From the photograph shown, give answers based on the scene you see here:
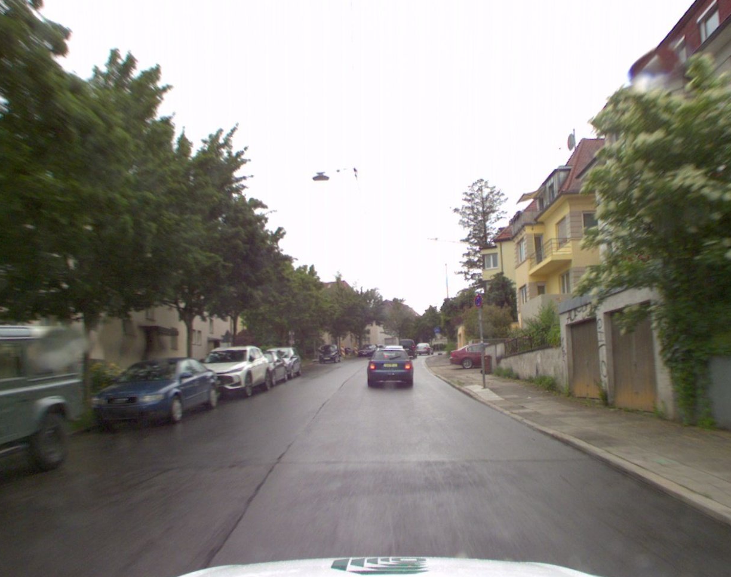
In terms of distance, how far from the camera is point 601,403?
518 inches

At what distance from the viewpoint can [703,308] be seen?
9.48 m

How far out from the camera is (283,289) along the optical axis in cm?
3005

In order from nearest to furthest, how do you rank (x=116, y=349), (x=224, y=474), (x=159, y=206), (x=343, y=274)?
(x=224, y=474), (x=159, y=206), (x=116, y=349), (x=343, y=274)

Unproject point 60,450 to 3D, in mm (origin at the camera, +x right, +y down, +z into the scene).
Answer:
(-4318, 2279, 8063)

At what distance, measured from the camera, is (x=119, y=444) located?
11746 millimetres

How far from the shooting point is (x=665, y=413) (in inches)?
409

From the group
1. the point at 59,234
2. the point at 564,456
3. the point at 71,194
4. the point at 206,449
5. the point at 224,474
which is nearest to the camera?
the point at 224,474

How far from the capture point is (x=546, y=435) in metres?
9.33

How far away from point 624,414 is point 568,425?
77.6 inches

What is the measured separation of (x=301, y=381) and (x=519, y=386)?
11.4 meters

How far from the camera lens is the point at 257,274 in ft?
76.0

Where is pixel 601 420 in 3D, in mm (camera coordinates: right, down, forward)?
(4395, 2440, 10599)

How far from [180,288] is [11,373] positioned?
42.4ft

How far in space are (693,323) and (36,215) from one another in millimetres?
12270

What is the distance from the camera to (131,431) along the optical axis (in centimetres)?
1174

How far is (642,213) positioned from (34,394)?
9172 millimetres

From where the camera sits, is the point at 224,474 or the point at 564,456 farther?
the point at 564,456

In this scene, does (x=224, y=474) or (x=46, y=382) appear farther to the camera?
(x=46, y=382)

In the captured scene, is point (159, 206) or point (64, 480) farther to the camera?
point (159, 206)

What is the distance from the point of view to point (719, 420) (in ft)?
29.1

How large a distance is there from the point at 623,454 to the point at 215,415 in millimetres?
9189

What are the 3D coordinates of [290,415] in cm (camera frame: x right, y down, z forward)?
(-164, 275, 1245)
